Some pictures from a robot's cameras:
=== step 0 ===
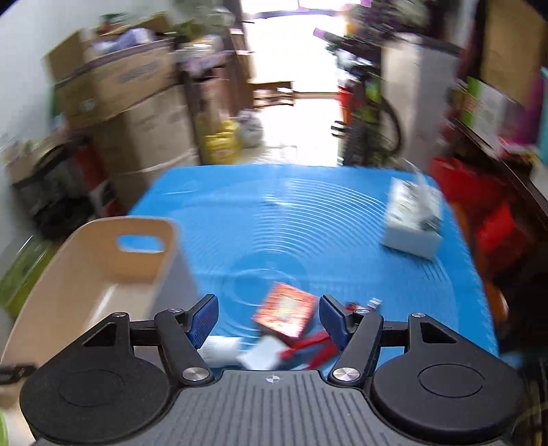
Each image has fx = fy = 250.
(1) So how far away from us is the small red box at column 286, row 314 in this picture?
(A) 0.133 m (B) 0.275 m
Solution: (B)
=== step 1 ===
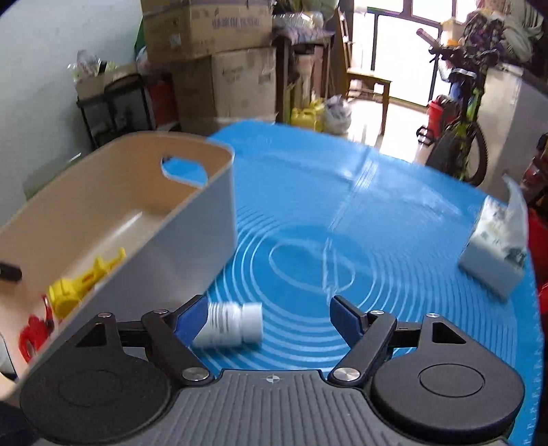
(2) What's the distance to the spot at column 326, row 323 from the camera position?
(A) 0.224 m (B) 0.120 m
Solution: (A)
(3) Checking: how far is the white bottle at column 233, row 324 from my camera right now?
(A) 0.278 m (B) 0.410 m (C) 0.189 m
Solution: (C)
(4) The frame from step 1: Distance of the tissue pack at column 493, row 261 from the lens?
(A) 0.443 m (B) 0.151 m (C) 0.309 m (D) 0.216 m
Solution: (D)
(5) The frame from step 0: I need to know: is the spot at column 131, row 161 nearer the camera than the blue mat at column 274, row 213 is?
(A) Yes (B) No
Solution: (B)
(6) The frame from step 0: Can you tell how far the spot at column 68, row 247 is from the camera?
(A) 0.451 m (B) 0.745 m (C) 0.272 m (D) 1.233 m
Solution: (C)
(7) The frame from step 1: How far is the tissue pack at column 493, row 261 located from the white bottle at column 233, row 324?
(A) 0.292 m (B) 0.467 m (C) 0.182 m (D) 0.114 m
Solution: (A)
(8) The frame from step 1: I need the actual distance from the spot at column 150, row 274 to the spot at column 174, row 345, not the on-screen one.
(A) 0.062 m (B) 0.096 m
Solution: (B)
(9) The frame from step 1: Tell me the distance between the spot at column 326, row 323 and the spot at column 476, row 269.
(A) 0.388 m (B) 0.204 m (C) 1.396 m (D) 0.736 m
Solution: (B)
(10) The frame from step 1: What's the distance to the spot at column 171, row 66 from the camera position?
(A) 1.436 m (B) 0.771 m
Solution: (B)
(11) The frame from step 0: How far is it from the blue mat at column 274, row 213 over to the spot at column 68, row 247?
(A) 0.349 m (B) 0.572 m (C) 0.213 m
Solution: (A)
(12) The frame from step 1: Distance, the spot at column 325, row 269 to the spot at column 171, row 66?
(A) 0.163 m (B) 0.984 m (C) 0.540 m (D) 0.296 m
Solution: (B)
